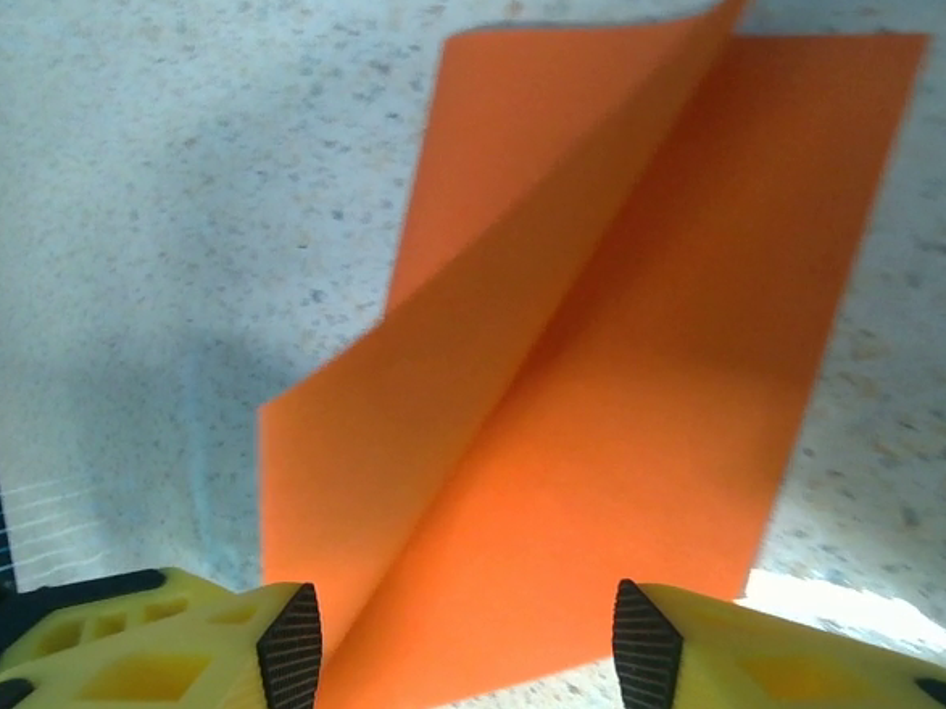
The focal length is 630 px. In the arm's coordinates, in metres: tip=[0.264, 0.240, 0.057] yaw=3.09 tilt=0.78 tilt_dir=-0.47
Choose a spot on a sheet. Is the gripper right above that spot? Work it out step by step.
Sheet: pixel (618, 358)
Where the gripper would land: (629, 517)
Error right in the image ≈ -0.003 m
Error up in the image ≈ 0.033 m
Image right, in the arm's axes = (cos(yaw), sin(yaw)) = (cos(3.09), sin(3.09)) = (-0.999, 0.052)
Image up, in the arm's axes = (-sin(yaw), cos(yaw)) = (-0.052, -0.999)
Move = error right × image right + error up × image up = -0.003 × (-0.999, 0.052) + 0.033 × (-0.052, -0.999) = (0.001, -0.033) m
New position = tip + move = (0.264, 0.240) + (0.001, -0.033) = (0.265, 0.207) m
Length of the move = √(0.001² + (-0.033)²) = 0.033 m
Lined up (within 0.02 m)? 0.033 ≥ 0.02, so no
